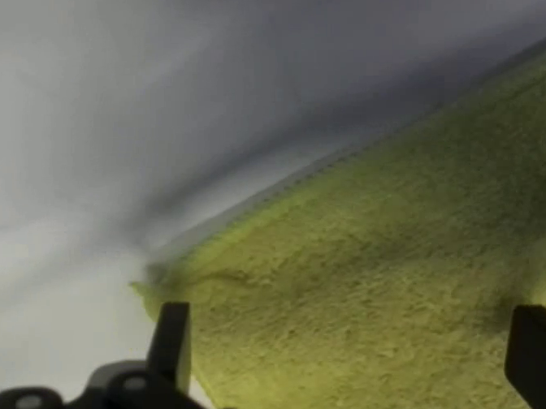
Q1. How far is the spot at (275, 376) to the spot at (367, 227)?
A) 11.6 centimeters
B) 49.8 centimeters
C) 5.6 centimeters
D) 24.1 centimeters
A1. C

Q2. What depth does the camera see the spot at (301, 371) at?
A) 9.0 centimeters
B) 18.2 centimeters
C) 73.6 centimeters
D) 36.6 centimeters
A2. B

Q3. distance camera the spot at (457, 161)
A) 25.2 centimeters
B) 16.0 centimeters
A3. B

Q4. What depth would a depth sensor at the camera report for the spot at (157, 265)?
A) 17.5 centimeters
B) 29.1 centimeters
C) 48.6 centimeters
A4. A

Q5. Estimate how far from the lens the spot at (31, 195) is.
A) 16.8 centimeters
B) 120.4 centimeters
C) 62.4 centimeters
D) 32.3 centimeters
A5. A

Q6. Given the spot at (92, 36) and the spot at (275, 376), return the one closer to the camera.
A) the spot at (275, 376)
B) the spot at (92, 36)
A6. B

